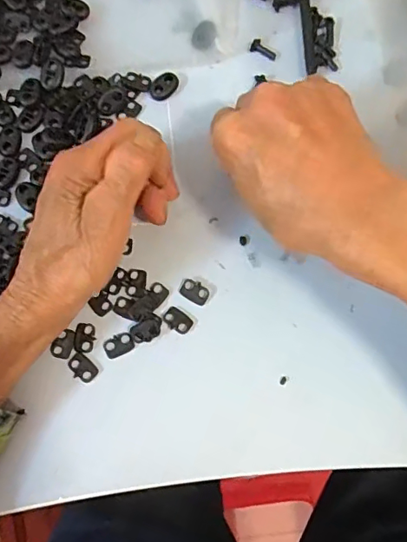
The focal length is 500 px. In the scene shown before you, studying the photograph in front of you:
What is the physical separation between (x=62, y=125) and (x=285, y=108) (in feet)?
0.546

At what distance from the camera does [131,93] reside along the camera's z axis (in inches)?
14.06

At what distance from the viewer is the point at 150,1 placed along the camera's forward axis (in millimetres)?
371

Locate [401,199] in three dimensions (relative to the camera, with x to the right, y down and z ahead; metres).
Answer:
(0.089, -0.032, 0.229)

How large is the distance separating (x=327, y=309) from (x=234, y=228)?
79 millimetres

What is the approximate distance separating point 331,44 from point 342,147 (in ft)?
0.502

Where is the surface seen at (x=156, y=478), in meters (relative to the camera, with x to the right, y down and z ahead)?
(-0.028, 0.124, 0.295)

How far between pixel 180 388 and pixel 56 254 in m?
0.113

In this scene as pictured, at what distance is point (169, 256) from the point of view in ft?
1.074

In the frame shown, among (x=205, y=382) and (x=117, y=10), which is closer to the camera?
(x=205, y=382)

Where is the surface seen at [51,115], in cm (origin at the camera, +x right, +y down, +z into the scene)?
(-10.4, -10.6, 34.6)

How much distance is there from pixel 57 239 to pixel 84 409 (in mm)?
110

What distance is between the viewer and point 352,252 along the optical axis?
23.1cm

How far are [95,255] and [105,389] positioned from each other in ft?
0.311

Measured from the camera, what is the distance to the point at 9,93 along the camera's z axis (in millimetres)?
350

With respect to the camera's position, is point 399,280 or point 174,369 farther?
point 174,369

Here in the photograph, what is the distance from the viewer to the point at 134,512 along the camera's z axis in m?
0.381

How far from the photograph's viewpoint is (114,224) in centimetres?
25.7

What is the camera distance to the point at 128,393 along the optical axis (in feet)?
1.009

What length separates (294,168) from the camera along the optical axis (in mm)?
243

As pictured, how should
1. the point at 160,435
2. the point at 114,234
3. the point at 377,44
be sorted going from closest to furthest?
1. the point at 114,234
2. the point at 160,435
3. the point at 377,44

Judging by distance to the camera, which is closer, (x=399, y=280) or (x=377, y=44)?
(x=399, y=280)

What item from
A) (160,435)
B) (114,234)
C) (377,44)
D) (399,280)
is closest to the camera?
(399,280)
